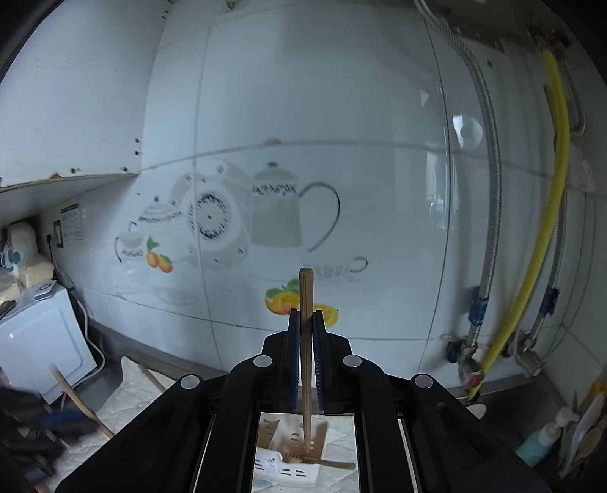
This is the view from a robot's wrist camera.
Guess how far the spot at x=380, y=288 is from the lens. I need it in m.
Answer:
Its depth is about 0.276 metres.
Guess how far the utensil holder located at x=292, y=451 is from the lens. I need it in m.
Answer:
Its depth is about 0.238 metres.
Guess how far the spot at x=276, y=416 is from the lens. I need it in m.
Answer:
Its depth is about 0.267 metres.
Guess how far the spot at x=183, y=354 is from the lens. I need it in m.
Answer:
Its depth is about 0.387 metres.
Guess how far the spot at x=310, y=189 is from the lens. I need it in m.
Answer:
Its depth is about 0.261 metres.
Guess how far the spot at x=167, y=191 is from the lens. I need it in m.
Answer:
Its depth is about 0.298 metres.
